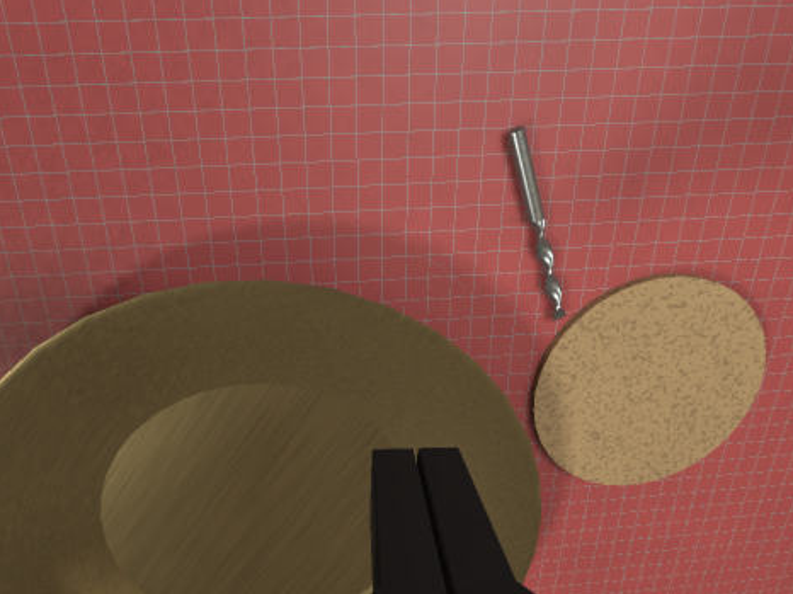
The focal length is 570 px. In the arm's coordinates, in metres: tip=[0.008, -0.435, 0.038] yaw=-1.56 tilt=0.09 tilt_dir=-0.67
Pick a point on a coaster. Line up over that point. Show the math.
Coaster: at (647, 378)
Where the gripper would land: (366, 338)
Offset right in the image: about 0.116 m
Offset up in the image: about -0.030 m
Image right, in the arm's axes = (cos(yaw), sin(yaw)) = (cos(-1.56), sin(-1.56)) = (0.011, -1.000)
Image up, in the arm's axes = (-sin(yaw), cos(yaw)) = (1.000, 0.011)
Move = offset right * image right + offset up * image up = 0.116 * (0.011, -1.000) + (-0.030) * (1.000, 0.011) = (-0.029, -0.116) m
Target = tip + move = (0.008, -0.435) + (-0.029, -0.116) = (-0.021, -0.551) m
Length of the move = sqrt((-0.029)^2 + (-0.116)^2) = 0.120 m
Lined up to begin with (within 0.02 m)? 0.120 >= 0.02, so no
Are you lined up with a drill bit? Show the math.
Drill bit: at (535, 213)
Where the gripper would land: (366, 338)
Offset right in the image: about 0.059 m
Offset up in the image: about 0.039 m
Image right, in the arm's axes = (cos(yaw), sin(yaw)) = (cos(-1.56), sin(-1.56)) = (0.011, -1.000)
Image up, in the arm's axes = (-sin(yaw), cos(yaw)) = (1.000, 0.011)
Move = offset right * image right + offset up * image up = 0.059 * (0.011, -1.000) + 0.039 * (1.000, 0.011) = (0.040, -0.059) m
Target = tip + move = (0.008, -0.435) + (0.040, -0.059) = (0.048, -0.494) m
Length of the move = sqrt(0.040^2 + (-0.059)^2) = 0.071 m
Lined up (within 0.02 m)? 0.071 >= 0.02, so no
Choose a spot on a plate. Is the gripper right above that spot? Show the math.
Plate: at (208, 491)
Where the gripper would land: (366, 338)
Offset right in the image: about -0.063 m
Offset up in the image: about -0.071 m
Image right, in the arm's axes = (cos(yaw), sin(yaw)) = (cos(-1.56), sin(-1.56)) = (0.011, -1.000)
Image up, in the arm's axes = (-sin(yaw), cos(yaw)) = (1.000, 0.011)
Move = offset right * image right + offset up * image up = -0.063 * (0.011, -1.000) + (-0.071) * (1.000, 0.011) = (-0.072, 0.062) m
Target = tip + move = (0.008, -0.435) + (-0.072, 0.062) = (-0.064, -0.373) m
Length of the move = sqrt((-0.072)^2 + 0.062^2) = 0.095 m
Lined up (within 0.02 m)? 0.095 >= 0.02, so no
